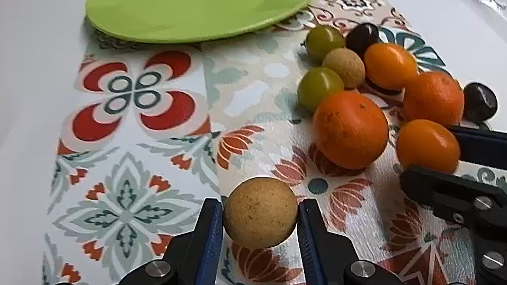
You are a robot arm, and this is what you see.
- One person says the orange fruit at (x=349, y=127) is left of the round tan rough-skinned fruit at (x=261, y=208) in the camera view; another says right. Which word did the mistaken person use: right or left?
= left
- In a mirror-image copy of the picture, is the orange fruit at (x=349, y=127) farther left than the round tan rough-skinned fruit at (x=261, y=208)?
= yes
